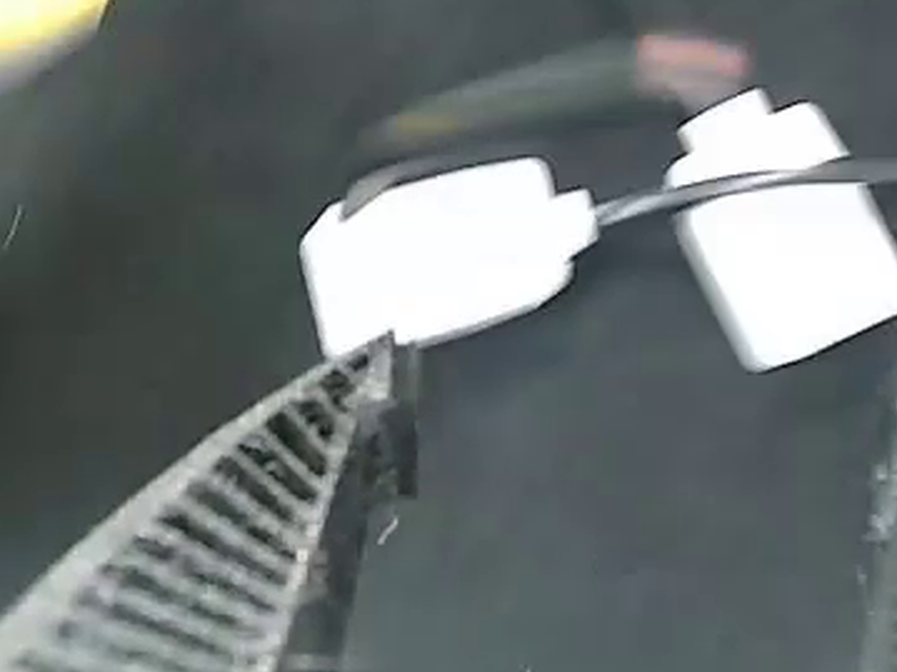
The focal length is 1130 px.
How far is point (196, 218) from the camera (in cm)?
25.2
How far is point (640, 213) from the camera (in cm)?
24.8
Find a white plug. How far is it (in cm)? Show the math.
Location: (463, 251)
Edge pixels: (307, 291), (594, 219)
Apparent size = sqrt((594 - 307)^2 + (291 - 219)^2) = 296 px
Real size ≈ 6.4 cm
Distance from the camera = focal length * real size / apparent size = 1130 * 6.4 / 296 = 24.4 cm
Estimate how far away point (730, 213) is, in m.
0.23
